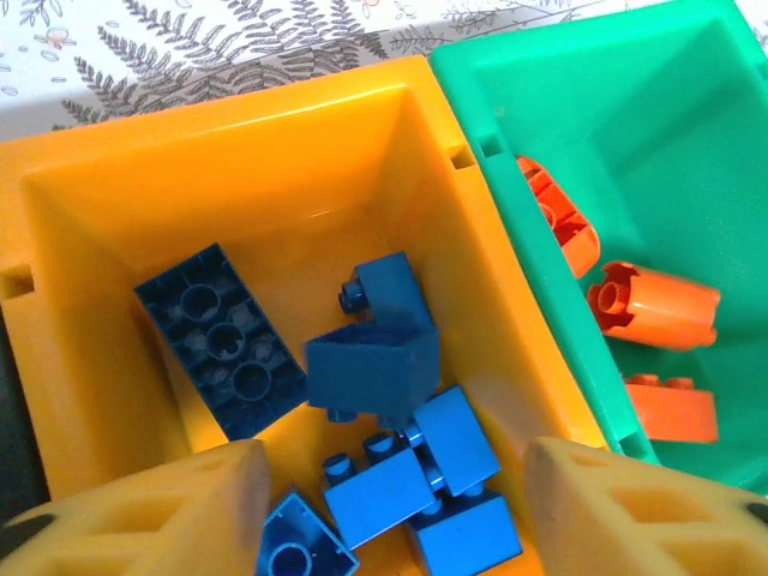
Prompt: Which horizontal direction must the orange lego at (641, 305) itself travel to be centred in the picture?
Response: Left.

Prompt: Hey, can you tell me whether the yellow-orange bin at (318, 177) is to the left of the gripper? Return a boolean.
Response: True

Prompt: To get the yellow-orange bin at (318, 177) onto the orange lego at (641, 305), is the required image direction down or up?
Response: Down.

